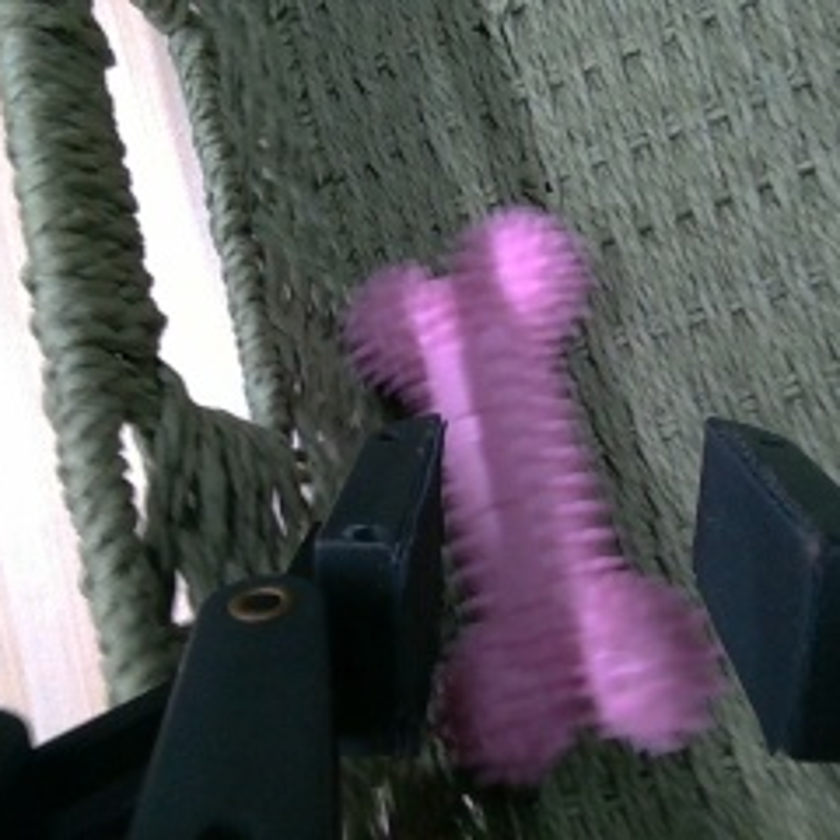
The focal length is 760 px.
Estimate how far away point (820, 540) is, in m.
0.070
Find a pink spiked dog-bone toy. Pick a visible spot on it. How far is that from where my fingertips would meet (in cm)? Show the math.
Where the fingertips would meet: at (556, 464), depth: about 11.2 cm
Pink spiked dog-bone toy: at (582, 652), depth: about 14.7 cm
Forward = object depth - fingertip depth = 14.7 - 11.2 = 3.5 cm
Right of the fingertips: about 0.8 cm
Down from the fingertips: about 3.9 cm
Straight-line distance = sqrt(forward^2 + right^2 + down^2) = sqrt(3.5^2 + 0.8^2 + 3.9^2) = 5.3 cm
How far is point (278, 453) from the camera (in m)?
0.100
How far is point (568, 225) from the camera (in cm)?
19.5
